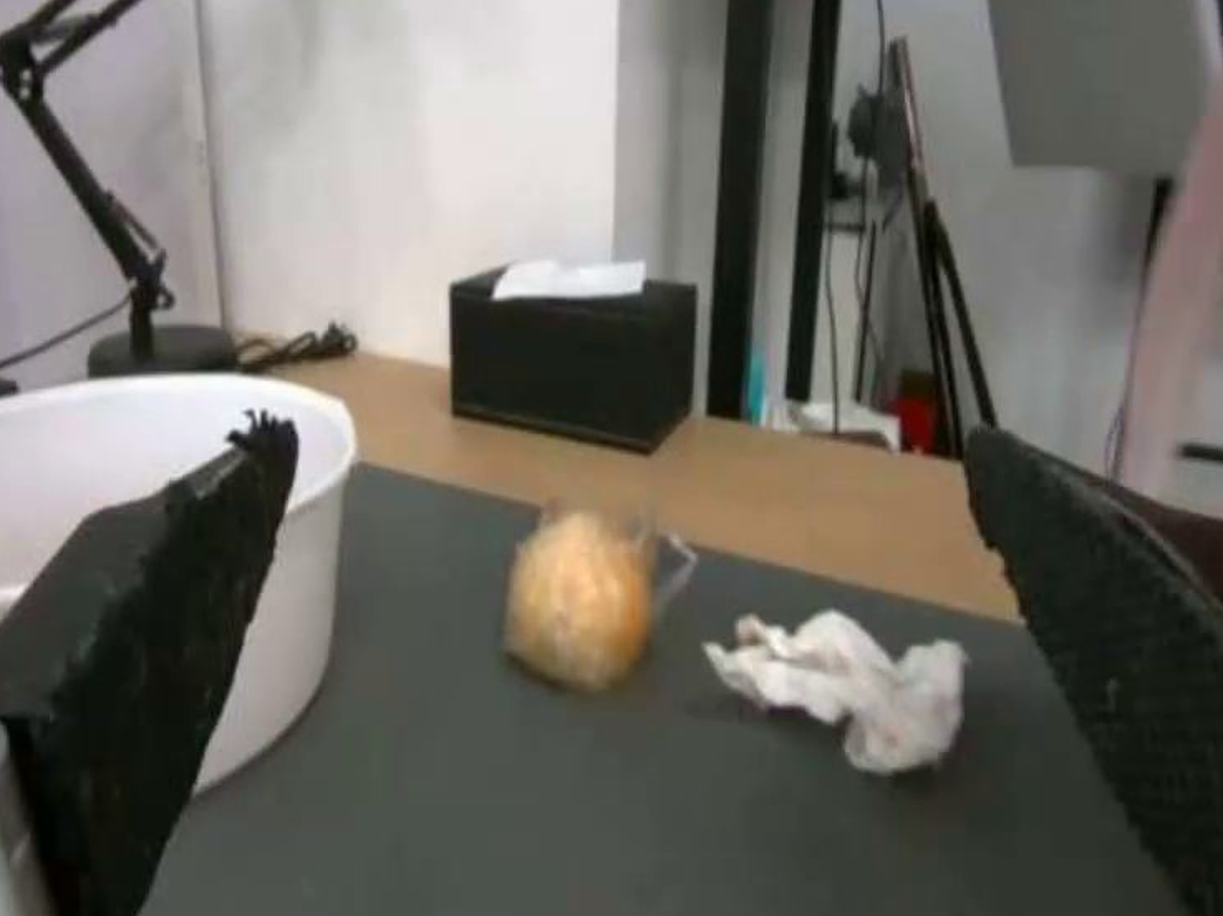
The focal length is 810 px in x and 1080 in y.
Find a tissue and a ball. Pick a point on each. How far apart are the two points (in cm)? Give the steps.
Tissue: pixel (850, 679), depth ≈ 38.3 cm
Ball: pixel (580, 595), depth ≈ 39.7 cm
Offset across the image ≈ 13.2 cm
Depth offset = 39.7 − 38.3 = 1.4 cm
Distance = √(offset across the image² + depth offset²) = √(13.2² + 1.4²) = 13.3 cm
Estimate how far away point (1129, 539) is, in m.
0.090
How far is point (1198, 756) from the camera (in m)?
0.079
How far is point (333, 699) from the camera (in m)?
0.402
